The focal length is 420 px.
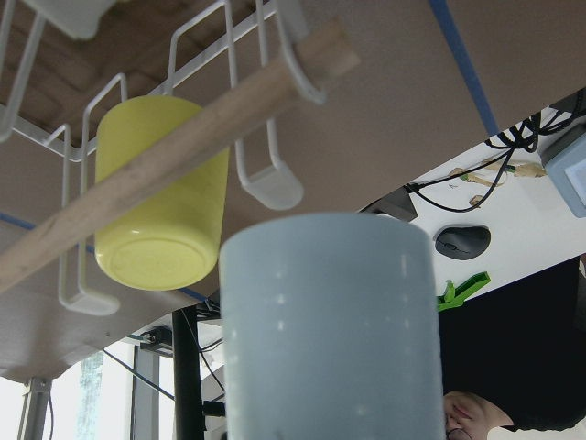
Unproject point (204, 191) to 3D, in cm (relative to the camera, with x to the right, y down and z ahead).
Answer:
(-4.3, -1.3, 20.6)

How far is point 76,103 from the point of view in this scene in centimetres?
30.6

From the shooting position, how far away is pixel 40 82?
0.29 metres

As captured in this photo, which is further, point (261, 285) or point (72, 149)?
point (72, 149)

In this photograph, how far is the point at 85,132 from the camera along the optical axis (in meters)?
0.29

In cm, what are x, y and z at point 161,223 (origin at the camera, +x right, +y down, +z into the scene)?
(-5.8, 0.2, 18.5)

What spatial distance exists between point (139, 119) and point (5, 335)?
20.65 inches

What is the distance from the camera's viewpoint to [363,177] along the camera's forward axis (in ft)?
1.40

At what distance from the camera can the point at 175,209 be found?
0.19 meters

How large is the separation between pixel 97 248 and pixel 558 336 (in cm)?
125.3

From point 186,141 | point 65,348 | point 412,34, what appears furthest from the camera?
point 65,348

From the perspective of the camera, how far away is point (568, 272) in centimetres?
120.5

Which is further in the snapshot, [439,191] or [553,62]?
[439,191]

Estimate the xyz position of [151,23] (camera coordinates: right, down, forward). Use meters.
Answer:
(-0.090, -0.124, 0.268)

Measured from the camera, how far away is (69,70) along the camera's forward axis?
0.933 ft

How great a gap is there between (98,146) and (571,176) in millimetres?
649

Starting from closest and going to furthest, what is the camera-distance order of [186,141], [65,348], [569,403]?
[186,141], [65,348], [569,403]

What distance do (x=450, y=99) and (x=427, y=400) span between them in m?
0.31

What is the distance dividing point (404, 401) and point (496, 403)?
1159mm

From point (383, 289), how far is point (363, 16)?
0.24 m

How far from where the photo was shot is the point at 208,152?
0.13 meters

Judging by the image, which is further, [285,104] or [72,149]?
[72,149]

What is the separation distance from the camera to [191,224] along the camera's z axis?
0.19 metres
